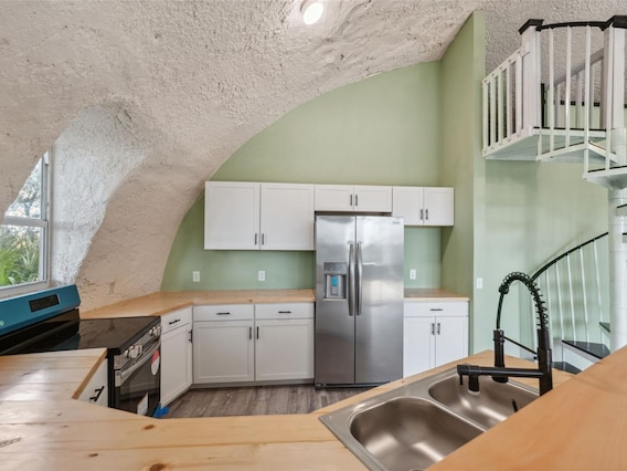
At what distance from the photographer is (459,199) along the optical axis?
316cm

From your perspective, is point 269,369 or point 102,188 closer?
point 102,188

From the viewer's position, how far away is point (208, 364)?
289 cm

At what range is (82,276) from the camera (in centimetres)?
241

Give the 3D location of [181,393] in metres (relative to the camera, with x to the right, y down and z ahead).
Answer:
(-1.19, 1.43, 2.77)

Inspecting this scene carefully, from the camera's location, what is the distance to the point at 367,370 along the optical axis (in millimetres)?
2892

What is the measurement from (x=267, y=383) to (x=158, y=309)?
4.12 ft

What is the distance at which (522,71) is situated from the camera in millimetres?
2452

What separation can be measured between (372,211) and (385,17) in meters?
1.83

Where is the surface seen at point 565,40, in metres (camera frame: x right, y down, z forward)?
(2.74, -2.11, 3.17)

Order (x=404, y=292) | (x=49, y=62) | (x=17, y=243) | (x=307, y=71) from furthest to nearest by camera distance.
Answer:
(x=404, y=292)
(x=307, y=71)
(x=17, y=243)
(x=49, y=62)

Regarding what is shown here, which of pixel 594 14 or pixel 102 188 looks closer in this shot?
pixel 102 188

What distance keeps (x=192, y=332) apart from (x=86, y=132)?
185 cm

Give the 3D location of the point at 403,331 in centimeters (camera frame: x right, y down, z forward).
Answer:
(89, 94, 294)

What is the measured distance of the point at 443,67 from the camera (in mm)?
3571

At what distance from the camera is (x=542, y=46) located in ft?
11.1

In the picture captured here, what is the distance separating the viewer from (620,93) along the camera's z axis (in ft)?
7.37

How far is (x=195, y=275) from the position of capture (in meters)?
3.45

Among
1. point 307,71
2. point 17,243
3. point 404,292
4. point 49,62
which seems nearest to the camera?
point 49,62

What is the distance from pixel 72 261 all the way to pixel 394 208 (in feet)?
9.62

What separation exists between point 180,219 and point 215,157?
0.82m

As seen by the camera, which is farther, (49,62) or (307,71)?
(307,71)

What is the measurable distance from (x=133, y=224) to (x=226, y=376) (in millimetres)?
1634
